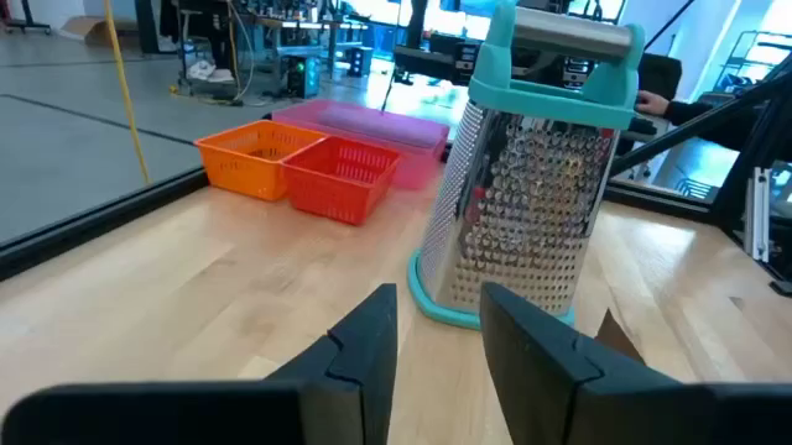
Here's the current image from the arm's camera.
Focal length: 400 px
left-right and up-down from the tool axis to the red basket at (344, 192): left: 7 centimeters, down: 6 centimeters
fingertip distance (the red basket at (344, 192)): 34 centimeters
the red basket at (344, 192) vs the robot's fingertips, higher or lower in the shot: higher
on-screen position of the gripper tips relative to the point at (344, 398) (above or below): above
